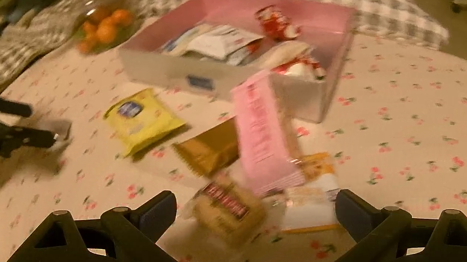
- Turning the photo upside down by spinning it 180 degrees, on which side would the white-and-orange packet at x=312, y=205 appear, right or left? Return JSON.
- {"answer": "left"}
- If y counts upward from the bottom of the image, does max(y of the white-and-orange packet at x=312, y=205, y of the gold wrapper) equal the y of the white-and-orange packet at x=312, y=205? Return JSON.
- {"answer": "no"}
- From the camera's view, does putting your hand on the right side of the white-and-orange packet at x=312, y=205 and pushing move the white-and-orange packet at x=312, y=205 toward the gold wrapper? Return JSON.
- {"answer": "yes"}
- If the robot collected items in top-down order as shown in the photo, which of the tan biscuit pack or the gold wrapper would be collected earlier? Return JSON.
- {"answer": "the gold wrapper"}
